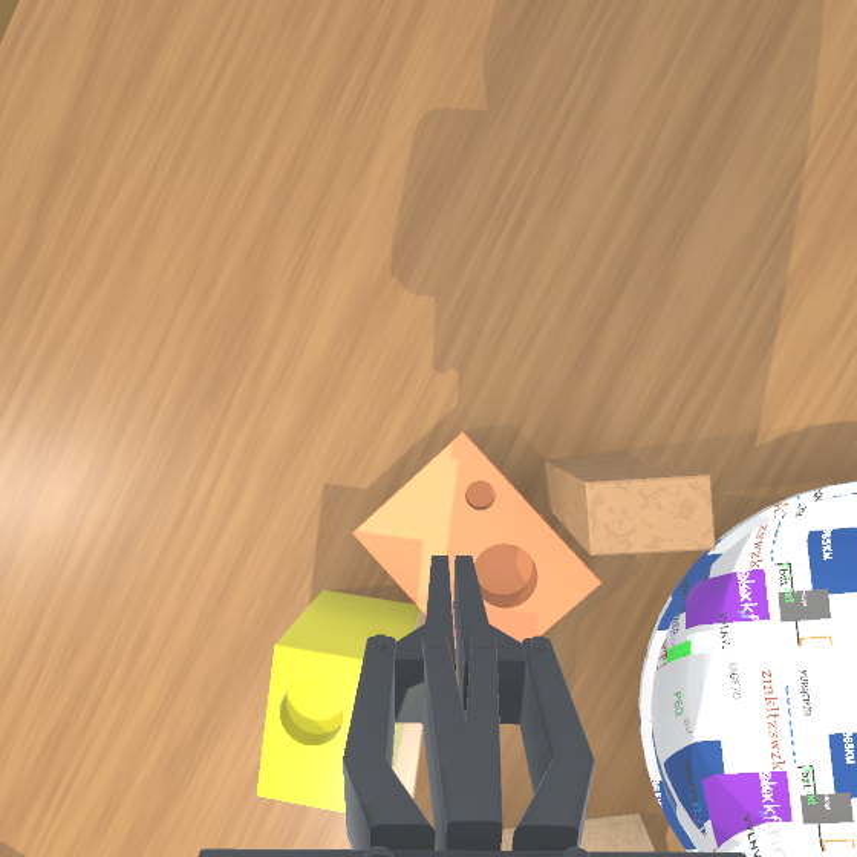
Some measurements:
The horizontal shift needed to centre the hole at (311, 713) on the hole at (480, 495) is 10 cm.
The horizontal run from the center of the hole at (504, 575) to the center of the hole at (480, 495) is 4 cm.
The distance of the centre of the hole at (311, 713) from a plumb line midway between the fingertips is 8 cm.
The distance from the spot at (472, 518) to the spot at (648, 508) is 9 cm.
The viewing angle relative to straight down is 5°.
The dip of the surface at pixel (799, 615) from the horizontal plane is 0°.
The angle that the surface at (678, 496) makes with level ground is 0°.
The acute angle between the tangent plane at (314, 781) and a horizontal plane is 0°.
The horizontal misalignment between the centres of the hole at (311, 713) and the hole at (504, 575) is 9 cm.
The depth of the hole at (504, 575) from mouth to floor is 2 cm.
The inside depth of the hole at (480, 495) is 1 cm.
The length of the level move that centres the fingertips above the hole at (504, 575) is 3 cm.
